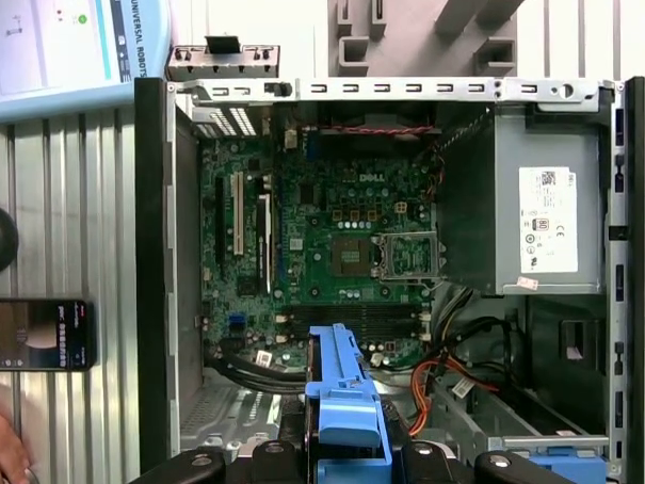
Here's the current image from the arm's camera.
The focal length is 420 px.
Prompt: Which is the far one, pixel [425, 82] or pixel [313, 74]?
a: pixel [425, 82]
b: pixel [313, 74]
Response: b

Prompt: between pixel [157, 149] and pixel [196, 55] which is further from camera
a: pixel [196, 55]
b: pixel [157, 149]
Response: a

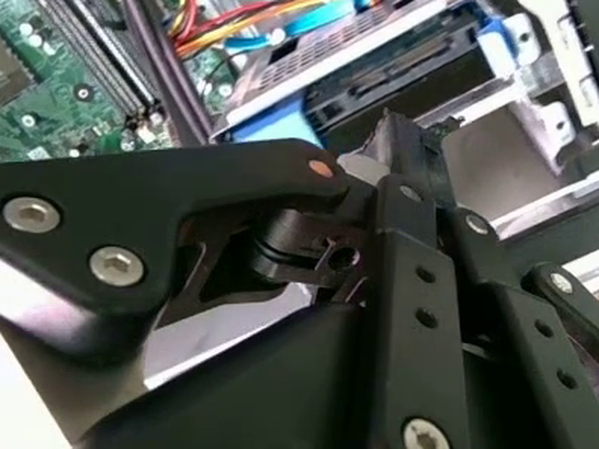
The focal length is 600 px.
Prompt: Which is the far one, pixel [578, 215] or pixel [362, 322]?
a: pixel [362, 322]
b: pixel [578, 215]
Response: b

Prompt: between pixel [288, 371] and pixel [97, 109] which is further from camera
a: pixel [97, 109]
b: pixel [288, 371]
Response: a

